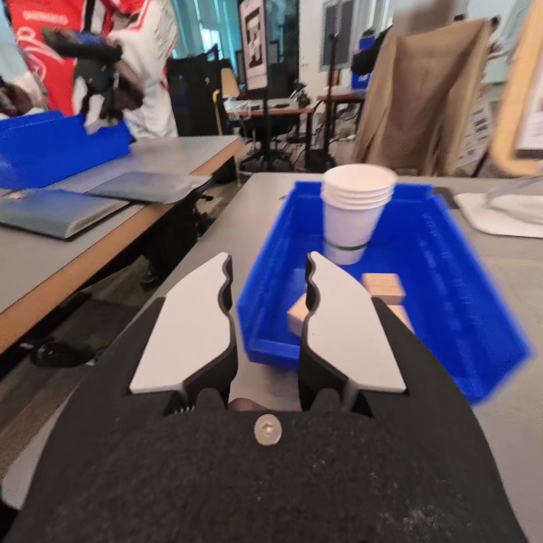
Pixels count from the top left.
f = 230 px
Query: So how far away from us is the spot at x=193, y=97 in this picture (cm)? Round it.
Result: 132 centimetres
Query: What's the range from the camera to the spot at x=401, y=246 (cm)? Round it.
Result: 39 centimetres
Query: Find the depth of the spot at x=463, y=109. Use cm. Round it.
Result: 123 centimetres
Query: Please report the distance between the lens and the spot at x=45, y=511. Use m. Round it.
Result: 0.04 metres
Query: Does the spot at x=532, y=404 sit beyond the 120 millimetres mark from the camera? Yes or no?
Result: yes
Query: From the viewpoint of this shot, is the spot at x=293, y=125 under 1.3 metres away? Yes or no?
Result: no
